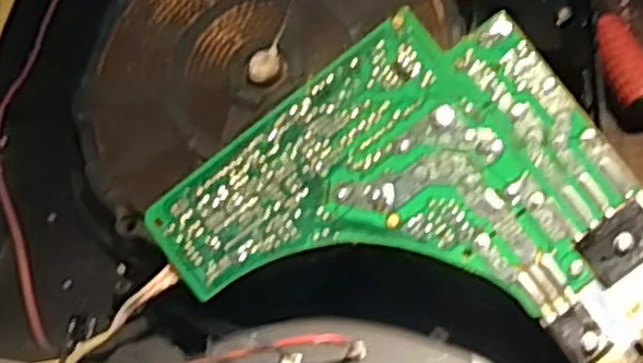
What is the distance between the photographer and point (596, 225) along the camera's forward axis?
29.0cm

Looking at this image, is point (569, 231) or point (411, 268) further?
point (411, 268)

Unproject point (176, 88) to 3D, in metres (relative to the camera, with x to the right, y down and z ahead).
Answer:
(-0.066, -0.043, 0.384)

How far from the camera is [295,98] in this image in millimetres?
320

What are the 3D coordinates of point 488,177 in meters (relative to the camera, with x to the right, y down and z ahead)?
(0.065, -0.001, 0.301)

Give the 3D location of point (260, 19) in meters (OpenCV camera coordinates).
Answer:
(-0.028, -0.077, 0.388)

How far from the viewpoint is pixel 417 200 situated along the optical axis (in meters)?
0.306

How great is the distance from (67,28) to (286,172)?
168 millimetres

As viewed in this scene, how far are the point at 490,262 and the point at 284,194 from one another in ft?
0.279

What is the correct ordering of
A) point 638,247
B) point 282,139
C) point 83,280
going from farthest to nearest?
point 83,280 > point 282,139 > point 638,247

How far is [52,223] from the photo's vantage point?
38.6 centimetres

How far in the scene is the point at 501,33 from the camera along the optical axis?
30.3 cm

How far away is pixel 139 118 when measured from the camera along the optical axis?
38.2 centimetres

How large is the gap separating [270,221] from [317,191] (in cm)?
2.2

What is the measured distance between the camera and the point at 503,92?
0.302m

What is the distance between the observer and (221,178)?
1.062 feet

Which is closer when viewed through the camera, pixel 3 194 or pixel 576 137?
pixel 576 137

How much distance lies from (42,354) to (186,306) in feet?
0.238

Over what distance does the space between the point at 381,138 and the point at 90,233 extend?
5.94 inches

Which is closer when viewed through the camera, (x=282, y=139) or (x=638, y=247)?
(x=638, y=247)

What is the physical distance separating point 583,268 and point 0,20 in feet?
1.035

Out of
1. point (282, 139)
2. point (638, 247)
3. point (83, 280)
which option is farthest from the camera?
point (83, 280)

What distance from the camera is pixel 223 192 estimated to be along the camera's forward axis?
323 mm
